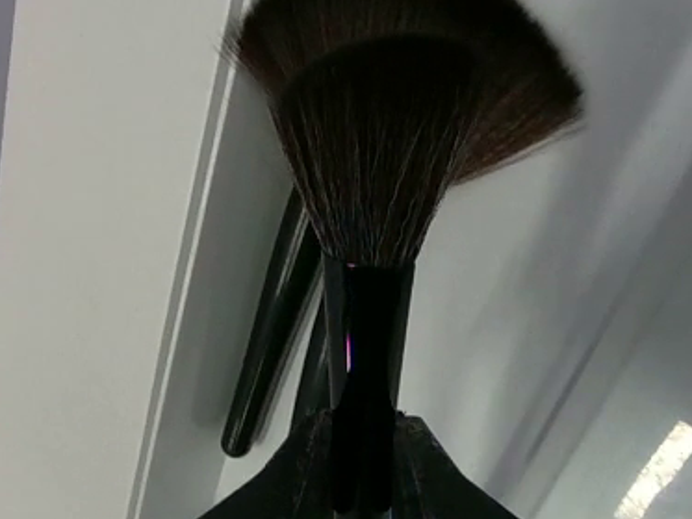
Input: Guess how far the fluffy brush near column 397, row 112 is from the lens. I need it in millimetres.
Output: 124 millimetres
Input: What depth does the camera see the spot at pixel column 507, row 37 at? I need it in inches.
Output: 6.3 inches
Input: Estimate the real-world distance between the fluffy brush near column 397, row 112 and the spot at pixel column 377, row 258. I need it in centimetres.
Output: 2.4 centimetres
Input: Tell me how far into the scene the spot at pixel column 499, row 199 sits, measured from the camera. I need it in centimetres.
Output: 17.3 centimetres
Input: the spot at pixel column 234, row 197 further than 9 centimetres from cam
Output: Yes
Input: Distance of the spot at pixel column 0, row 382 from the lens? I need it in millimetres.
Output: 378 millimetres
